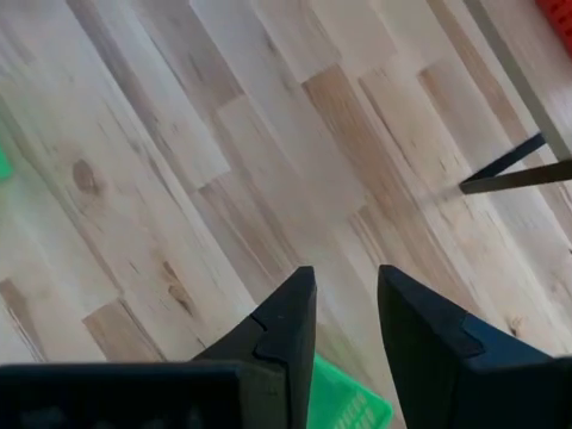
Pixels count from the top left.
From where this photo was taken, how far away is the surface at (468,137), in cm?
About 33.3 centimeters from the camera.
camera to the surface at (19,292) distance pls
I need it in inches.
Depth: 13.3 inches.
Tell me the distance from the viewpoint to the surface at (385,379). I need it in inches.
Roughly 13.1 inches from the viewpoint.
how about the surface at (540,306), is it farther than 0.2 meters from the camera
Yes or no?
Yes.
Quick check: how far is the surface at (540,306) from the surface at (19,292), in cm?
Around 45.6 centimeters.
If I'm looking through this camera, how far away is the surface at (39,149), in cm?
33.9 centimeters.
